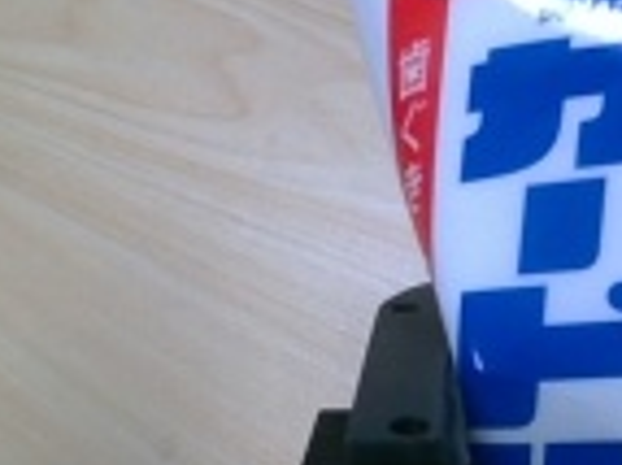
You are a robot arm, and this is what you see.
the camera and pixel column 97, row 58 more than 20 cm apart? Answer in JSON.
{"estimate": true}
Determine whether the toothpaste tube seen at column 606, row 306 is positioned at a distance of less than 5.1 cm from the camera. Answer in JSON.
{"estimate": false}
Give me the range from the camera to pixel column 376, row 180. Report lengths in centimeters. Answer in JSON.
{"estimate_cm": 24.1}
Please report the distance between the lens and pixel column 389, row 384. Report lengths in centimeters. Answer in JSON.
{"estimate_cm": 8.0}
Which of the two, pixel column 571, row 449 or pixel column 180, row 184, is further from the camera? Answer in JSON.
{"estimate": "pixel column 180, row 184"}
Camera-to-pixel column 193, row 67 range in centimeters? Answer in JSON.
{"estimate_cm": 29.1}
